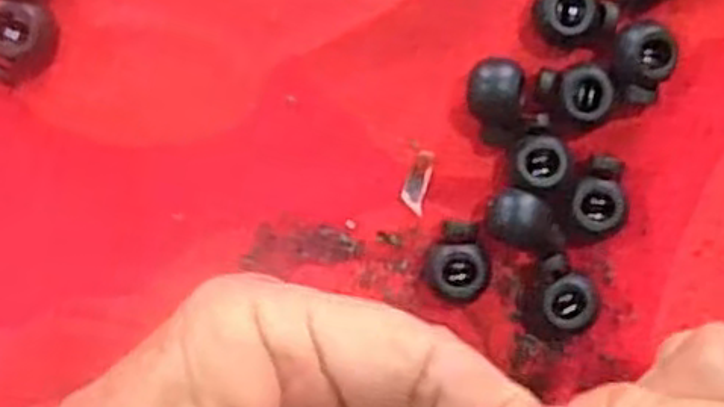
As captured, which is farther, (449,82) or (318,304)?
(449,82)

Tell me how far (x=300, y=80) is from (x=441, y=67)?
1.30 inches

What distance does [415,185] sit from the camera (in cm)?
24.3

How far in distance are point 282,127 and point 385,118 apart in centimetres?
2.4

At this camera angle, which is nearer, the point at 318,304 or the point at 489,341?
the point at 318,304

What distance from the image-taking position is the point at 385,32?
242mm

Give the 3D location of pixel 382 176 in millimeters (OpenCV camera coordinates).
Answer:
(5, -6, 244)

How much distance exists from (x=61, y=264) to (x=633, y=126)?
0.447 feet

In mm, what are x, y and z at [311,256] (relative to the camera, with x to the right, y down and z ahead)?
(-12, 13, 246)

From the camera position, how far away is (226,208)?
244 mm

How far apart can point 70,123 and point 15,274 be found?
37 millimetres

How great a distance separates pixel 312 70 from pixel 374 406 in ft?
0.271

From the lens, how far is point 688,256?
240mm

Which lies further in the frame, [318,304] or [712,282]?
[712,282]

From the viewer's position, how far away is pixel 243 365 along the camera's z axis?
0.652 ft

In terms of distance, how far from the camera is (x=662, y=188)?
23.9 cm

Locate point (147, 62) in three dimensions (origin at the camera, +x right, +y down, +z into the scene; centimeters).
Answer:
(-4.8, -3.2, 24.2)

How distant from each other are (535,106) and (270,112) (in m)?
0.061

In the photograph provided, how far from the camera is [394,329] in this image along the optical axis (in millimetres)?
203

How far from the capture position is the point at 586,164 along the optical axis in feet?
0.783

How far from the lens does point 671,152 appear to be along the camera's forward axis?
9.40 inches
